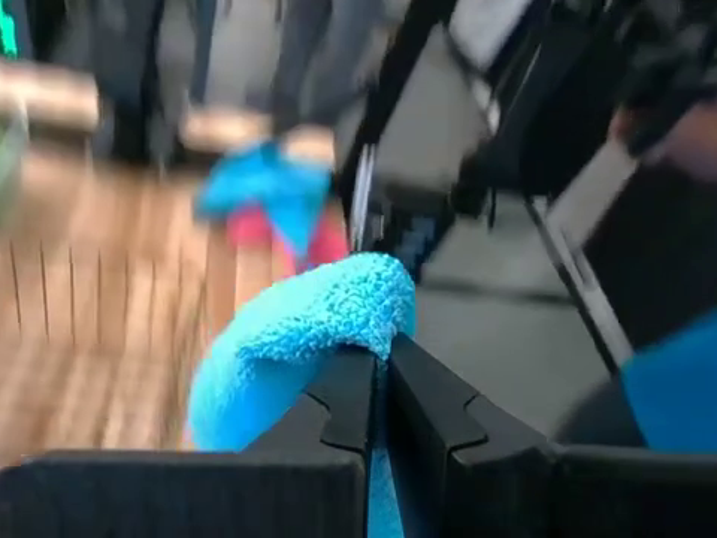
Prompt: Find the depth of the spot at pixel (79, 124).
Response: 0.748m

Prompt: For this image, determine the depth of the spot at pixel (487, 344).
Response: 2.033m

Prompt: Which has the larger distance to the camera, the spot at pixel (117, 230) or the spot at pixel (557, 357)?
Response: the spot at pixel (557, 357)

